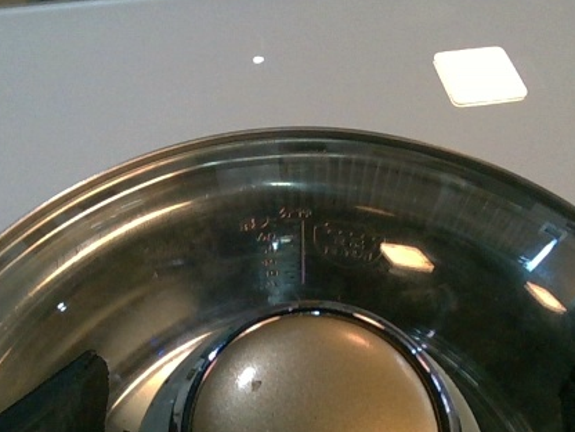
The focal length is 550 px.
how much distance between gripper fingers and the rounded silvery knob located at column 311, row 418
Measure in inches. Estimated at 0.7 inches.
